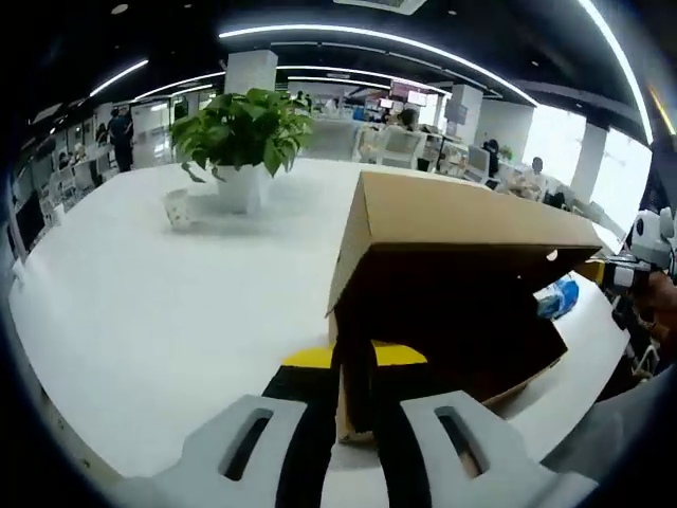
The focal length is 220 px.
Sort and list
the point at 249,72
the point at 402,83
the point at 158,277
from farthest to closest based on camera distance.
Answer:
the point at 249,72 > the point at 402,83 > the point at 158,277

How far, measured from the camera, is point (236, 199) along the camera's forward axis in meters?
0.495

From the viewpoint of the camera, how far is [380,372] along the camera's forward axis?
3.15 inches

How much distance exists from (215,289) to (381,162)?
2425 millimetres

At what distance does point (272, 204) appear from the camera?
0.569 m

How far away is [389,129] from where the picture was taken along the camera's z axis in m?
2.155

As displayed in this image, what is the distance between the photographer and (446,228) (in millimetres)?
87

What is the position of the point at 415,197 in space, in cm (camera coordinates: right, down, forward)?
(3.0, -2.2, 9.7)

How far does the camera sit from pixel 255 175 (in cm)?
46.9

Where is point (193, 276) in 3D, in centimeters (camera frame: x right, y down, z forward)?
(-27.1, 5.5, 32.2)

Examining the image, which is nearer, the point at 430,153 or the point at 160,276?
the point at 160,276

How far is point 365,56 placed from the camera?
13.858ft

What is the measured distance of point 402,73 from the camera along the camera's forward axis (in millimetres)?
4933

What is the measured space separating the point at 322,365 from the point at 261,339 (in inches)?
8.37

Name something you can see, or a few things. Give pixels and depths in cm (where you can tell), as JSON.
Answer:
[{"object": "potted plant", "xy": [238, 132], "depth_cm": 37.1}, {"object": "white table", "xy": [159, 307]}, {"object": "small white cup", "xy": [178, 206], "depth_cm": 39.9}]

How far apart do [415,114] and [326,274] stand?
2370 millimetres

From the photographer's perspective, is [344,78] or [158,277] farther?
[344,78]

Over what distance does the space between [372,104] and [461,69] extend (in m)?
2.746
